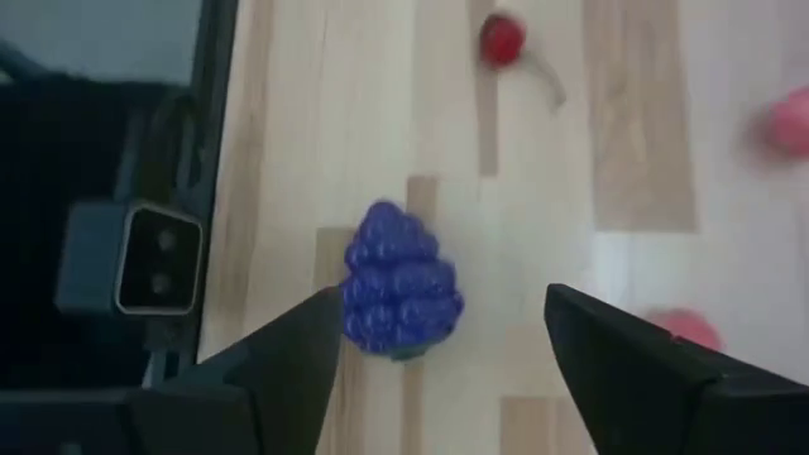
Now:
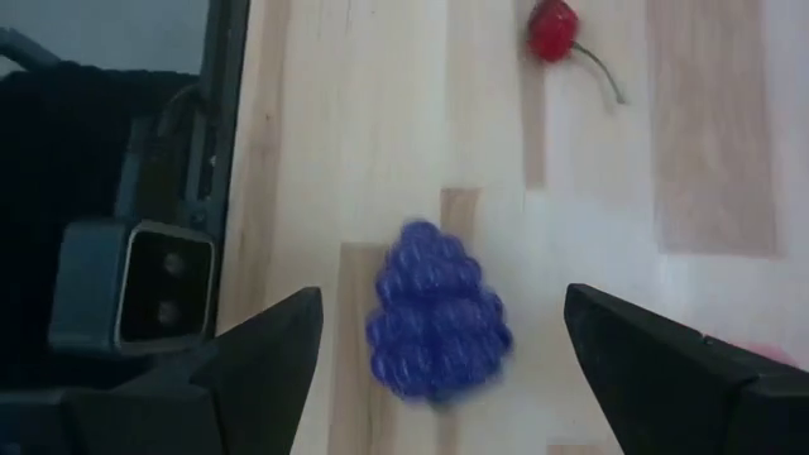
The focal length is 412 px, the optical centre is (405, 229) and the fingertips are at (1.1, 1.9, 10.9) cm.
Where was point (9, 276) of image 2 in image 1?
[10, 262]
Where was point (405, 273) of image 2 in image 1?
[370, 244]
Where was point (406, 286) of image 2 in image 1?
[371, 254]
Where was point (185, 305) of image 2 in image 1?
[176, 277]
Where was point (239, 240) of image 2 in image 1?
[225, 232]
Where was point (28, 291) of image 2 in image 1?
[28, 275]
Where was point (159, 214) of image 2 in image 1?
[155, 196]
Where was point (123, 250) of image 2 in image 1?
[123, 226]
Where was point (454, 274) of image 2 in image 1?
[413, 244]
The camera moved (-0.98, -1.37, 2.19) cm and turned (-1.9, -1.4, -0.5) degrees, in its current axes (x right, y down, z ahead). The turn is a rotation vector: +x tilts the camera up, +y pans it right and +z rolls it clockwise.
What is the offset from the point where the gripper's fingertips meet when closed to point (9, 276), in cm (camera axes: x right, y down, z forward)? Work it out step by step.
Same point in image 1: (10, 262)
Lens distortion: small
Corrected for the turn = (10, 262) rotated by (1.9, 1.4, 0.5) degrees = (29, 244)
Disparity in y = 244 − 276 = -32 px
Pixels from centre = 244 − 229 = 15 px
Depth = (focal length × move down − pixels from centre × move ahead) ÷ disparity = (412 × (-1.37) − 15 × 2.19) ÷ (-32) = (-564.44 − 32.85) ÷ (-32) = -597.29 ÷ (-32) = 18.7 cm
Right of the camera ≈ -18.3 cm
Down from the camera ≈ 2.1 cm
From the fingertips = (right, down, depth) − fingertips = (-18.3, 2.1, 18.7) − (1.1, 1.9, 10.9) = (-19.4, 0.2, 7.8) cm
Is that point where the fingertips would close? no
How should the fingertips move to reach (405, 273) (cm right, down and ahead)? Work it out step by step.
Same point in image 1: (370, 244)
Lens distortion: small
Corrected for the turn = (370, 244) rotated by (1.9, 1.4, 0.5) degrees = (380, 230)
Disparity in y = 230 − 273 = -43 px
Pixels from centre = 230 − 229 = 1 px
Depth = (focal length × move down − pixels from centre × move ahead) ÷ disparity = (412 × (-1.37) − 1 × 2.19) ÷ (-43) = (-564.44 − 2.19) ÷ (-43) = -566.63 ÷ (-43) = 13.2 cm
Right of the camera = (x − centre x) × depth ÷ focal length = (405 − 405) × 13.2 ÷ 412 = 0.0 cm
Down from the camera = (y − centre y) × depth ÷ focal length = (273 − 229) × 13.2 ÷ 412 = 1.4 cm
From the fingertips = (right, down, depth) − fingertips = (0.0, 1.4, 13.2) − (1.1, 1.9, 10.9) = (-1.1, -0.5, 2.3) cm
Is that point where the fingertips would close? no
